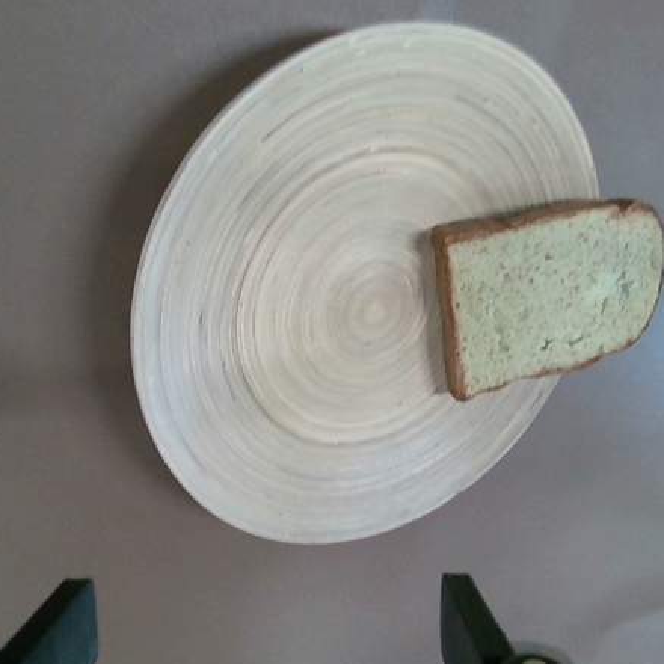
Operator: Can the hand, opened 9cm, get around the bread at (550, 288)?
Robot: Nope.
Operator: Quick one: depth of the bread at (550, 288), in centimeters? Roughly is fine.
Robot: ~36cm.
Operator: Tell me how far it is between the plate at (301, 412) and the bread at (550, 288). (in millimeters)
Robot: ~171mm.
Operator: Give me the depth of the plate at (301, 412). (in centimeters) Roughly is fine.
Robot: ~36cm.
